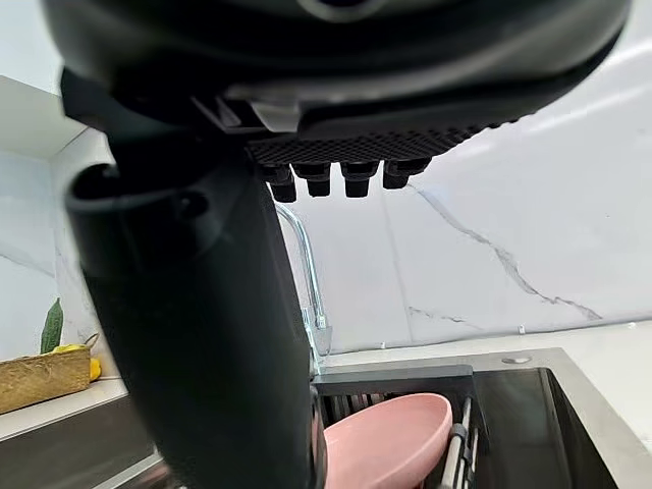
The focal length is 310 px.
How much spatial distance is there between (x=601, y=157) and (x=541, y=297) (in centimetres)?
20.0

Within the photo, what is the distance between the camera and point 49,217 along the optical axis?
94.6cm

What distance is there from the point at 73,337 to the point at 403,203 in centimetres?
103.4

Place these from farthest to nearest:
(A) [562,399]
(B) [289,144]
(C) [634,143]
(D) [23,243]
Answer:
(D) [23,243] → (C) [634,143] → (A) [562,399] → (B) [289,144]

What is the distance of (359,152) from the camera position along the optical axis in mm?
86

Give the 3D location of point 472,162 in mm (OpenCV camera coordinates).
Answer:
(211, -131, 469)

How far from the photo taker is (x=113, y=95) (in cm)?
4.9

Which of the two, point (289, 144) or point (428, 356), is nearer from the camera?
point (289, 144)

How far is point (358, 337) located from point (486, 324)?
203mm

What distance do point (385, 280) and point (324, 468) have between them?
0.426 meters

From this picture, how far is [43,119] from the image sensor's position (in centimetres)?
82.4

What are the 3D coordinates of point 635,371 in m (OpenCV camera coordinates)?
(0.278, 0.113, 0.280)

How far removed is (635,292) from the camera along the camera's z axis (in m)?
0.382

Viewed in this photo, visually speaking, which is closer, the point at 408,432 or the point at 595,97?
the point at 408,432

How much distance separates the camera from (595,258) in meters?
0.401

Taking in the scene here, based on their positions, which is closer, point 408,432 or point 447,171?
point 408,432

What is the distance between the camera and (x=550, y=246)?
42.2 centimetres

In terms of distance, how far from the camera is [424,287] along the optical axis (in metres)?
0.491

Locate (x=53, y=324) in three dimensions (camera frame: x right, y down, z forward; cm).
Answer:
(-83.6, 22.7, 91.0)

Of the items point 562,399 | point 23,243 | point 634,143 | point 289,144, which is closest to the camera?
point 289,144

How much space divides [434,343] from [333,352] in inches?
6.95

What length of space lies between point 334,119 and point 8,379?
101.9 centimetres

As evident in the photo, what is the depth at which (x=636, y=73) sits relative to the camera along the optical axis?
1.280 feet
